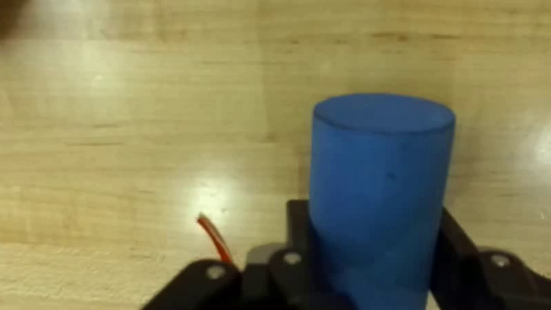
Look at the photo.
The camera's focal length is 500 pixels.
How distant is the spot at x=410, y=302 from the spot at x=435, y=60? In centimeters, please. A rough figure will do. 8
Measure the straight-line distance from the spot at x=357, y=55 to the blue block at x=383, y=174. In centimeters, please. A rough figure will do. 5
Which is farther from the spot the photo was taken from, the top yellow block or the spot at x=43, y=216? not in the image
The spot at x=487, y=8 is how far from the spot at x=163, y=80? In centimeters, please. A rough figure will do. 11
